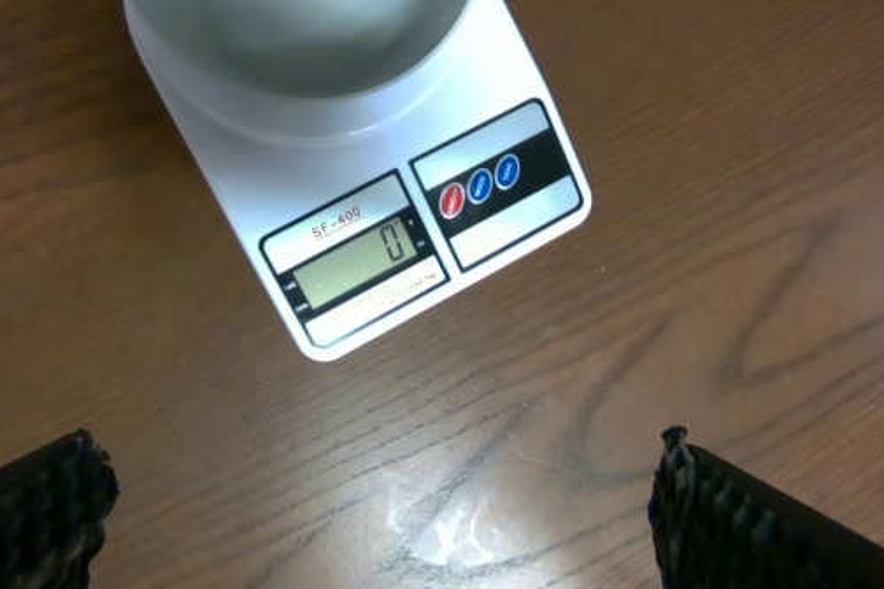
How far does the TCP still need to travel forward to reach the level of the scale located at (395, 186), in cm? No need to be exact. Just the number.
17

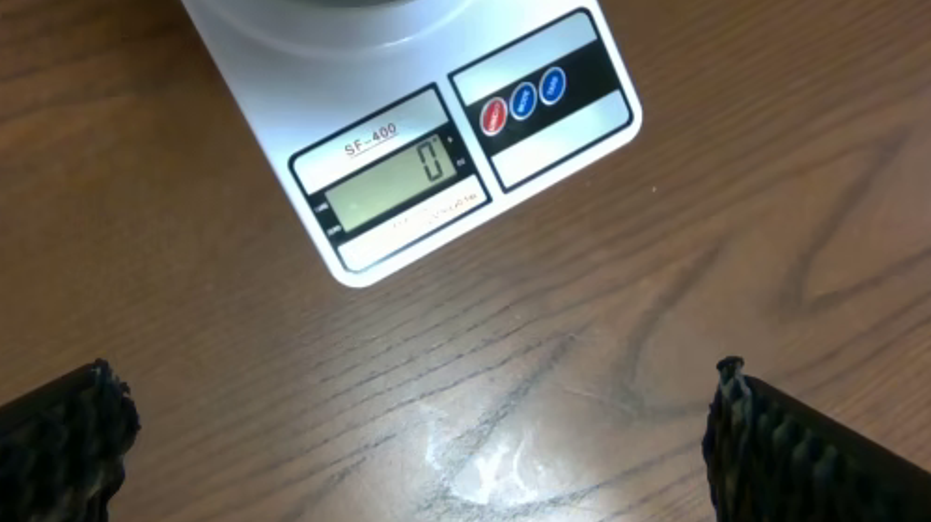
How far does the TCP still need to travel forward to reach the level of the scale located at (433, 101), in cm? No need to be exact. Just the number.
17

